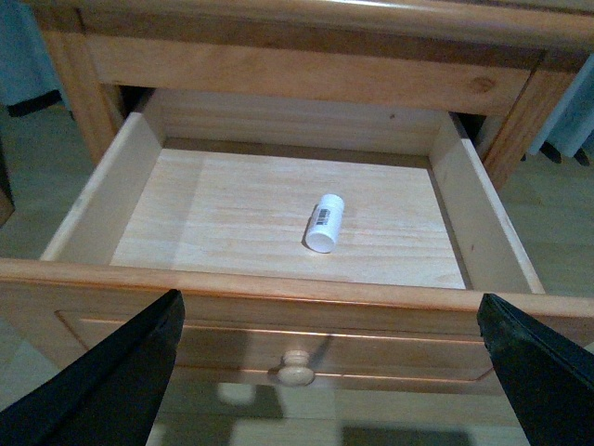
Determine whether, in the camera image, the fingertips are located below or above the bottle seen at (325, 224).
Below.

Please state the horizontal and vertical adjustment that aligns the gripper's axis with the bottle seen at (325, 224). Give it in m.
0.018 metres right, 0.101 metres down.

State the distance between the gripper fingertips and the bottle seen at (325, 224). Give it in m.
0.248 metres.

